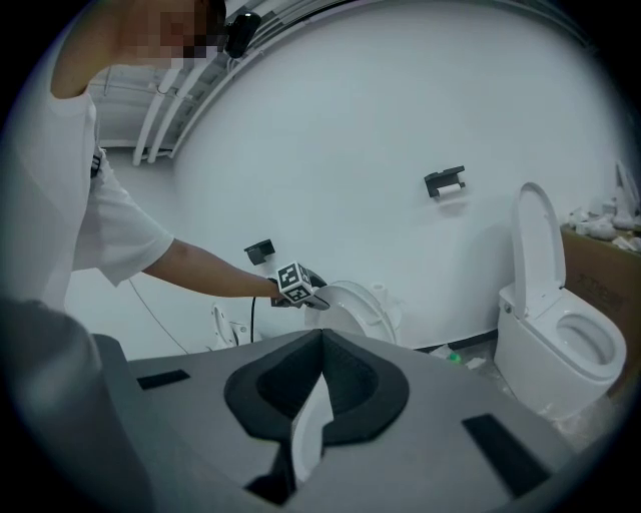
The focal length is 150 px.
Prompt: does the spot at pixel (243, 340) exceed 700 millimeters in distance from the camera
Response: yep

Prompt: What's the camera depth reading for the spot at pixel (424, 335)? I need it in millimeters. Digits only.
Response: 815

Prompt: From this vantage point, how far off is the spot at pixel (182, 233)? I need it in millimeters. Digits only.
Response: 1370

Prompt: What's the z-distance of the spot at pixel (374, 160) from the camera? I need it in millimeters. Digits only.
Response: 670

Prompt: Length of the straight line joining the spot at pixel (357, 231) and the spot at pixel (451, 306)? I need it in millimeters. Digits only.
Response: 726

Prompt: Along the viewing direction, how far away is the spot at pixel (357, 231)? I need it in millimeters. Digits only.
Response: 802

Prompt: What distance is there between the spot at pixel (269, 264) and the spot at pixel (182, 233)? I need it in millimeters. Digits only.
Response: 1283

